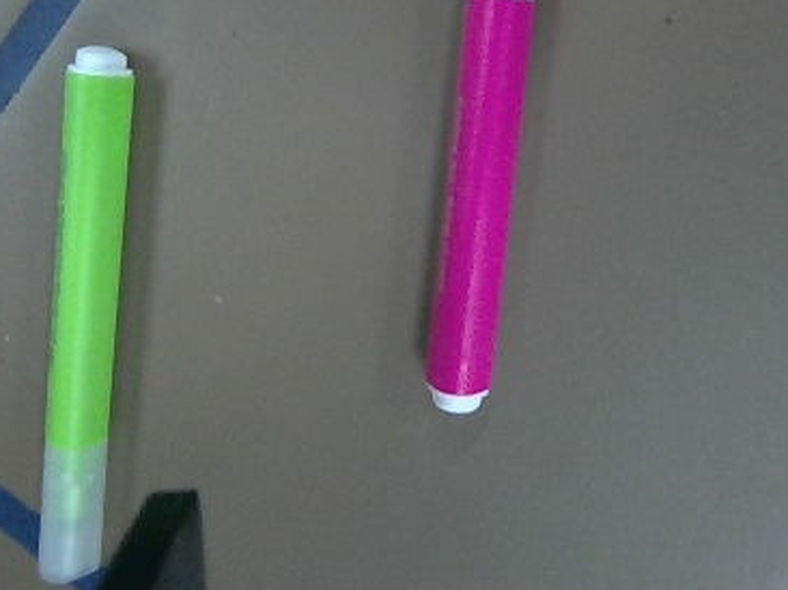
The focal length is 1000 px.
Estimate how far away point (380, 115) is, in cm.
23.8
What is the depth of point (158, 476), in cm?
25.6
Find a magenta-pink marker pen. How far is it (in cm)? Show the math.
Position in the image: (485, 179)
Endpoints: (452, 120), (521, 127)
Span in the image = sqrt((521 - 452)**2 + (127 - 120)**2) = 69 px
Actual span ~ 1.5 cm
Depth = focal length * actual span / span in the image = 1000 * 1.5 / 69 = 21.7 cm
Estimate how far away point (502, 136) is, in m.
0.222
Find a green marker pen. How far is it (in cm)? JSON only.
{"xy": [89, 321], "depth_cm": 23.9}
